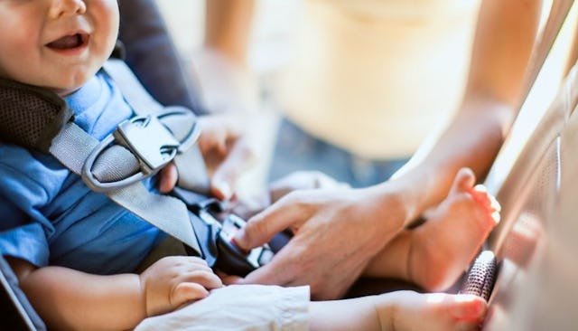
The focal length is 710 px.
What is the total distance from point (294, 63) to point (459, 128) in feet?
3.25

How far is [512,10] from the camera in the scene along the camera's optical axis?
0.97 metres

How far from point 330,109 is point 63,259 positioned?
116 cm

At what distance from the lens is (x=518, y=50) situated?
0.98 meters

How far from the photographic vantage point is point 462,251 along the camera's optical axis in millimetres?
891

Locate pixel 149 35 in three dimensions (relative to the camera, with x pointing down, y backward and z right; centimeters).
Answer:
(-20, -110, -22)

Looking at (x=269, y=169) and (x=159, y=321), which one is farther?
(x=269, y=169)

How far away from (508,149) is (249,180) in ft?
2.97

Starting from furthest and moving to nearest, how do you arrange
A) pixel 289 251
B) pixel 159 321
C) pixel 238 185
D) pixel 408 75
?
pixel 408 75 > pixel 238 185 > pixel 289 251 > pixel 159 321

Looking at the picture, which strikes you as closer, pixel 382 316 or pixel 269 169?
pixel 382 316

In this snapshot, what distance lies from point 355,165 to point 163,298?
1278mm

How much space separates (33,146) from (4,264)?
157 millimetres

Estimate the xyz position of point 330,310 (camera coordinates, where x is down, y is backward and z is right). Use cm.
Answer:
(15, -76, 4)

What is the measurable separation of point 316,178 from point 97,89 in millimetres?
360

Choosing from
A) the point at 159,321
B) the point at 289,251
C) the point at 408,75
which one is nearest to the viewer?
the point at 159,321

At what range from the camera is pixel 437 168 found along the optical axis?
0.97 meters

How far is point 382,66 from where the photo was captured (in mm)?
1764

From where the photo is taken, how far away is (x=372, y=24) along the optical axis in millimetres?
1694

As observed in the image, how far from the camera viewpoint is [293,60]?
1.99m

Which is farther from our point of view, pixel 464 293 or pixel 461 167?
pixel 461 167

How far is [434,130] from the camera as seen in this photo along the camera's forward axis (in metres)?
1.17

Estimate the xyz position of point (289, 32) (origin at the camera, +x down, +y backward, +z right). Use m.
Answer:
(-0.45, -2.38, 0.00)

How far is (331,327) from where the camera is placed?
745 millimetres
